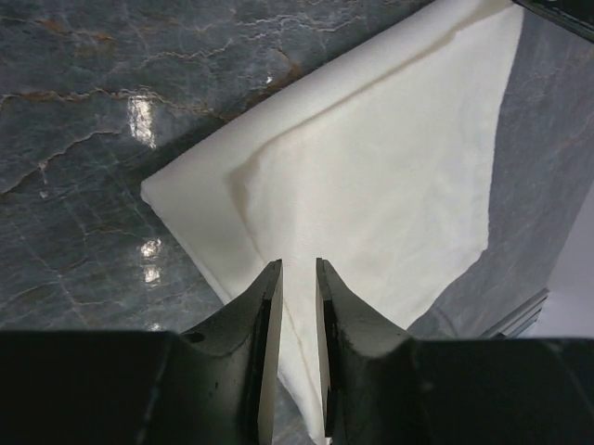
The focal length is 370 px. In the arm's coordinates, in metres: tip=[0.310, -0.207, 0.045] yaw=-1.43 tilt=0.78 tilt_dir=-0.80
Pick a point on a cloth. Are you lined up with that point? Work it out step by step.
Cloth: at (359, 167)
Spot straight below the gripper: (255, 239)
Error right in the image: about 0.068 m
Error up in the image: about 0.023 m
Image right, in the arm's axes = (cos(yaw), sin(yaw)) = (cos(-1.43), sin(-1.43)) = (0.140, -0.990)
Image up, in the arm's axes = (-sin(yaw), cos(yaw)) = (0.990, 0.140)
Move = error right * image right + error up * image up = 0.068 * (0.140, -0.990) + 0.023 * (0.990, 0.140) = (0.032, -0.064) m
New position = tip + move = (0.310, -0.207) + (0.032, -0.064) = (0.342, -0.271) m
Distance to move = sqrt(0.032^2 + (-0.064)^2) = 0.072 m
Lined up (within 0.02 m)? 0.072 >= 0.02, so no
